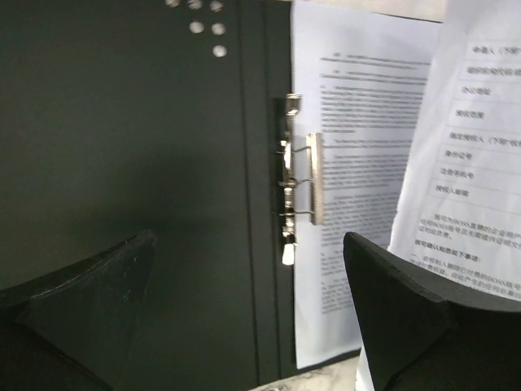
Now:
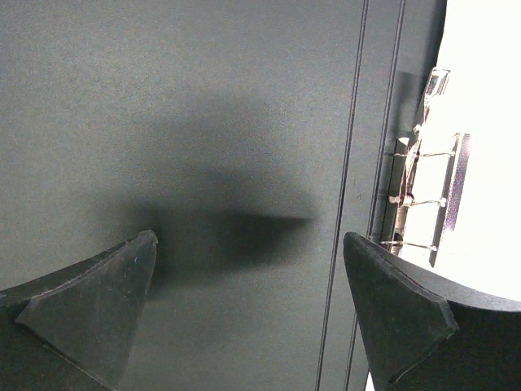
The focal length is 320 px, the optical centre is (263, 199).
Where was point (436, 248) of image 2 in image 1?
[314, 212]
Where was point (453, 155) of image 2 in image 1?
[311, 148]
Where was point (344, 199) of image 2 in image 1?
[249, 187]
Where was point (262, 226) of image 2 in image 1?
[192, 211]
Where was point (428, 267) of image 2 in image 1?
[312, 226]
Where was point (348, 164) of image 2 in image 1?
[247, 163]
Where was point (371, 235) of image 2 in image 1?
[272, 211]
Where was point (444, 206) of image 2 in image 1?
[313, 182]
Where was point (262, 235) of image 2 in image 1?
[193, 218]
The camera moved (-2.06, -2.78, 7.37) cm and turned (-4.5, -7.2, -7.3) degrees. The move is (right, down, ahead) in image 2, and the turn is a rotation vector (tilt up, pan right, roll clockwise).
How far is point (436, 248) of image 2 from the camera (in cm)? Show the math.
In image 1: (314, 212)
Lens distortion: small
Corrected for the turn = (314, 212) rotated by (4.5, 7.2, 7.3) degrees = (356, 196)
Parallax in x = 356 - 436 = -80 px
Pixels from centre = 356 - 263 = 93 px
Depth = (focal length * move right - pixels from centre * move ahead) / parallax = (320 * (-2.06) - 93 * 7.37) / (-80) = (-659.2 - 685.41) / (-80) = -1344.61 / (-80) = 16.8 cm
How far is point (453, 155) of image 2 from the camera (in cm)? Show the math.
In image 1: (311, 148)
Lens distortion: small
Corrected for the turn = (311, 148) rotated by (4.5, 7.2, 7.3) degrees = (362, 129)
Parallax in x = 362 - 453 = -91 px
Pixels from centre = 362 - 263 = 99 px
Depth = (focal length * move right - pixels from centre * move ahead) / parallax = (320 * (-2.06) - 99 * 7.37) / (-91) = (-659.2 - 729.63) / (-91) = -1388.83 / (-91) = 15.3 cm
